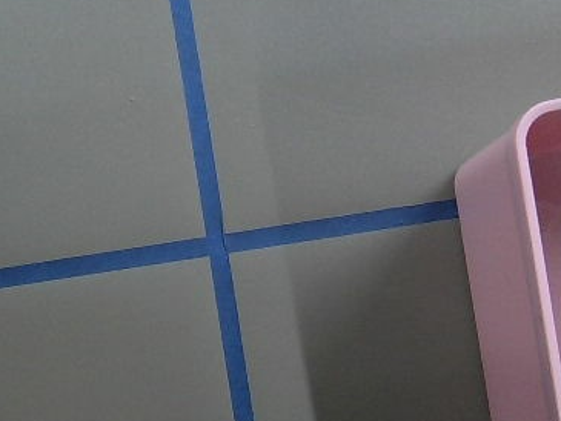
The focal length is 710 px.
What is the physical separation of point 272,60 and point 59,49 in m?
0.108

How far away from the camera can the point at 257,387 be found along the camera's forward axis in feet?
1.172

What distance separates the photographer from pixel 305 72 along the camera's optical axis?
1.213ft

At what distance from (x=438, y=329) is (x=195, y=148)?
6.03 inches

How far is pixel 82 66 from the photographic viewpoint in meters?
0.361

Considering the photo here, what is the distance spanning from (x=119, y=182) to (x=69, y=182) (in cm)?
2.5

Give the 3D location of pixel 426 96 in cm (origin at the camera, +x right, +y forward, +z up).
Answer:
(7.3, 37.4, 5.7)

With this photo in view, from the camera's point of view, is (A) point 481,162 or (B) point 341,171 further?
(B) point 341,171

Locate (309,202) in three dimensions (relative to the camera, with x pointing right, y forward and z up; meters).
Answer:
(0.015, 0.366, 0.004)

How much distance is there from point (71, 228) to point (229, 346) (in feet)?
0.329

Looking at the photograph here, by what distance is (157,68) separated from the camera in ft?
1.195

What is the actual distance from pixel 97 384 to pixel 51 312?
44 millimetres

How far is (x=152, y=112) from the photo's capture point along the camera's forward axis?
36.3 centimetres

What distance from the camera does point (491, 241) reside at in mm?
319

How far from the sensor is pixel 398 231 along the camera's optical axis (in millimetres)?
368

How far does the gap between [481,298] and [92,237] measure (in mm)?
193

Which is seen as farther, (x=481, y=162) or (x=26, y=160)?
(x=26, y=160)

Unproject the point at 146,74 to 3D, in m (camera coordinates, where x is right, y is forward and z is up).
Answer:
(-0.067, 0.364, 0.068)

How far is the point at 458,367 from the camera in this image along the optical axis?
14.39 inches

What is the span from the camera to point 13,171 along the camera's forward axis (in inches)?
13.98
